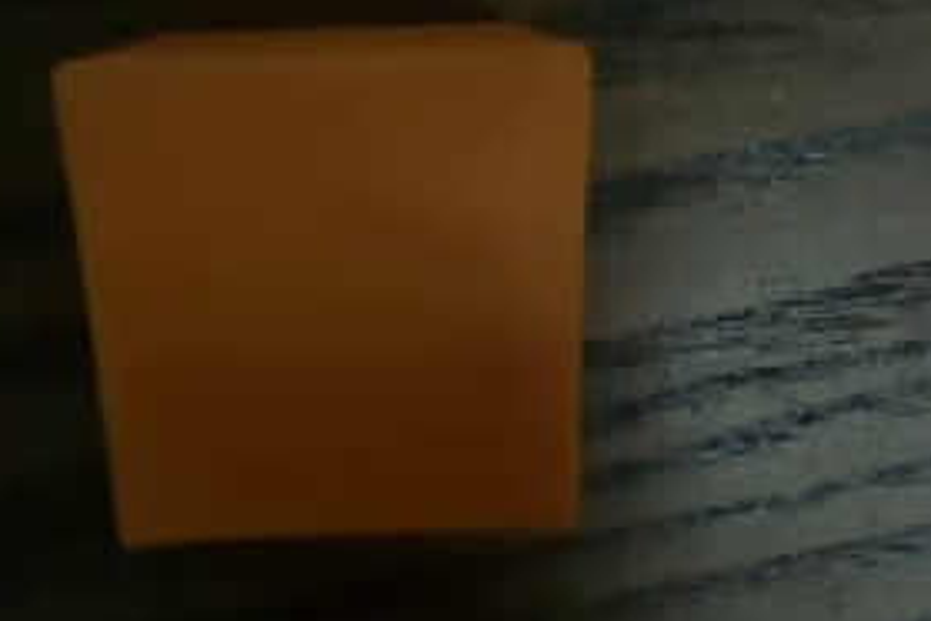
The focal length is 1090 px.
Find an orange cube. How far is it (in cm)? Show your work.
Pixel: (332, 171)
Edges: (89, 293), (583, 273)
Size in the image = √((583 − 89)² + (293 − 273)²) = 494 px
Physical size ≈ 2.4 cm
Distance from the camera = focal length × physical size ÷ size in the image = 1090 × 2.4 ÷ 494 = 5.3 cm
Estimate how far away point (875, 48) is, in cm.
7.6
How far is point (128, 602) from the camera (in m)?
0.091
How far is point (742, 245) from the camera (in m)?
0.081
